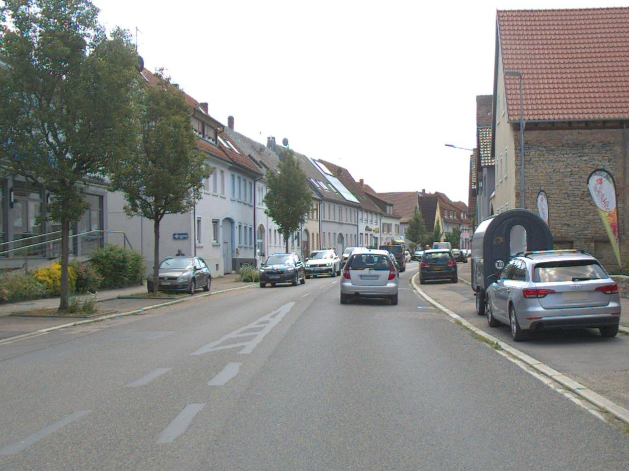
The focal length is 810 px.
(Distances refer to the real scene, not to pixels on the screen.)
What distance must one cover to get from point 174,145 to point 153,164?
1.23m

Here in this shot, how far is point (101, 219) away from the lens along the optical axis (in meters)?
38.8

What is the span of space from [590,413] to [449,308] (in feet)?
43.5

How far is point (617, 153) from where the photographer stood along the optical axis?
36461mm

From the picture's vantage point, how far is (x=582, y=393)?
8576 mm

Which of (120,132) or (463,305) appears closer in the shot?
(463,305)

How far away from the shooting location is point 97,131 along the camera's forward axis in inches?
871

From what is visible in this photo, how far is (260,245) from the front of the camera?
6181 cm

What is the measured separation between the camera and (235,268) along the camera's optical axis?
5261cm

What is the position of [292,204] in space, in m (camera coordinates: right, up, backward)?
(-1.44, 1.97, -53.90)

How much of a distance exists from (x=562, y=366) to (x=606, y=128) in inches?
1131

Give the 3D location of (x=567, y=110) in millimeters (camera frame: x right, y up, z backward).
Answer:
(11566, 5459, -36591)

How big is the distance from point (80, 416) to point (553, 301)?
8.05m

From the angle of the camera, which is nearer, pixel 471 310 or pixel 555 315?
pixel 555 315

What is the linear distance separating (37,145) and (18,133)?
67 centimetres

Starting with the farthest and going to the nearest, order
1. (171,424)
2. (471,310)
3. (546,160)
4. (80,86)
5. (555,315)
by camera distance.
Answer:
1. (546,160)
2. (80,86)
3. (471,310)
4. (555,315)
5. (171,424)

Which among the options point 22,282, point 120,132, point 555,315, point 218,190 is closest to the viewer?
point 555,315

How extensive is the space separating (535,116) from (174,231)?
1916 cm

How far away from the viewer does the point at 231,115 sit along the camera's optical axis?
245 feet

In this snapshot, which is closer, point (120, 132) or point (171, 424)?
point (171, 424)

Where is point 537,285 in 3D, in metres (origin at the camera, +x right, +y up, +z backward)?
(3.69, -0.79, -13.23)

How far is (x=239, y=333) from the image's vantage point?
15.3m

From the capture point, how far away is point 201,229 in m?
45.2
